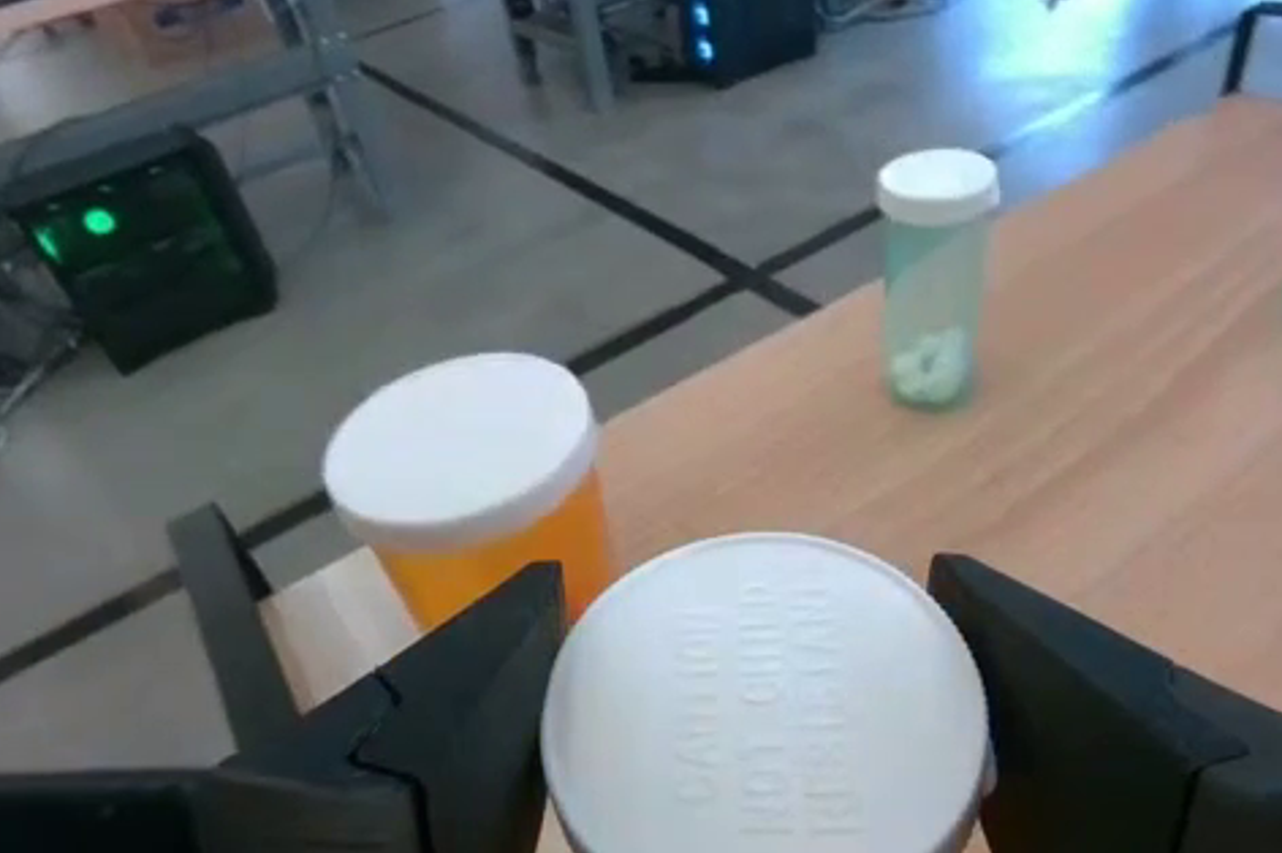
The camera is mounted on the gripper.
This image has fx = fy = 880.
Would a student be correct in claiming the camera is closer to the small teal bottle at (938,194) than to the white cap at (770,721)? -> no
Dragging the small teal bottle at (938,194) to the right in the image: away from the centre or toward the centre? -> away from the centre
In pixel coordinates where y counts downward from the top row, which of the white cap at (770,721) or the small teal bottle at (938,194) has the larger y value? -> the white cap
